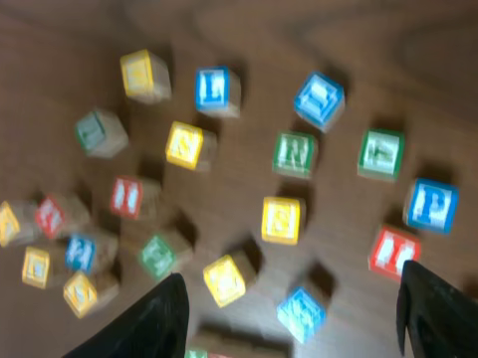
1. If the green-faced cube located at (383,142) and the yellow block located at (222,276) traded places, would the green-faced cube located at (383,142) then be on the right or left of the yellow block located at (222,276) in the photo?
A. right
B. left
B. left
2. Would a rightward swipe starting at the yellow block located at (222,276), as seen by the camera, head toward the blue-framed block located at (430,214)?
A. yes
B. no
A. yes
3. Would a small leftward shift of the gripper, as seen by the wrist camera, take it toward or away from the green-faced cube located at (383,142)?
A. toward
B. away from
B. away from
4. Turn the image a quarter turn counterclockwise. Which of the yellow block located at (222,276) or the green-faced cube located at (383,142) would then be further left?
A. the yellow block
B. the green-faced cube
B. the green-faced cube
